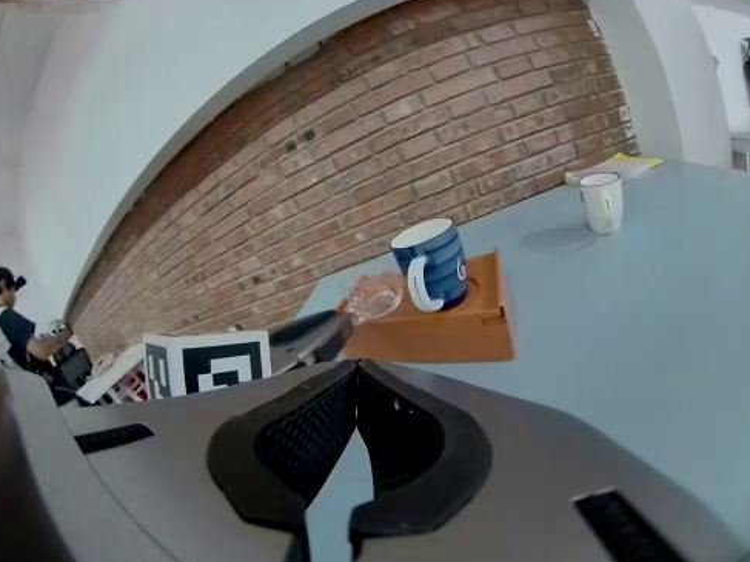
I need the length of the blue mug. (in mm) ~104 millimeters
From this vantage point, how far off is the blue mug? (in mm) ~224 millimeters
